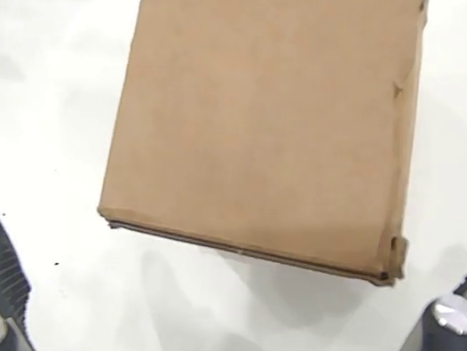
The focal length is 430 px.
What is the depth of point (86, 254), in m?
0.21
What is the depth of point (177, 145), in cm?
12.2
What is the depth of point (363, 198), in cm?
10.5
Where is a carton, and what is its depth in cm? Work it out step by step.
Pixel: (265, 111)
Edge pixels: (121, 94), (413, 122)
Apparent size = √((413 - 121)² + (122 - 94)²) = 293 px
Actual size ≈ 8.4 cm
Depth = focal length · actual size / apparent size = 430 · 8.4 / 293 = 12.3 cm
